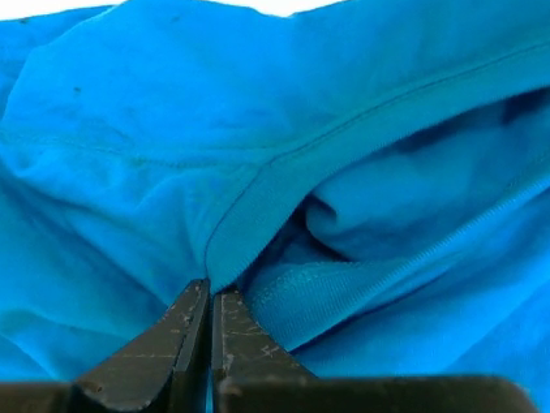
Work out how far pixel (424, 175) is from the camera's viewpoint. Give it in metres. 0.168
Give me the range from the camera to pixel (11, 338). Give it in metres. 0.159
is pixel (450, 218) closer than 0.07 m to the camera no
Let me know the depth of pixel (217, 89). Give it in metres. 0.185
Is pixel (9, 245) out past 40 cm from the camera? no
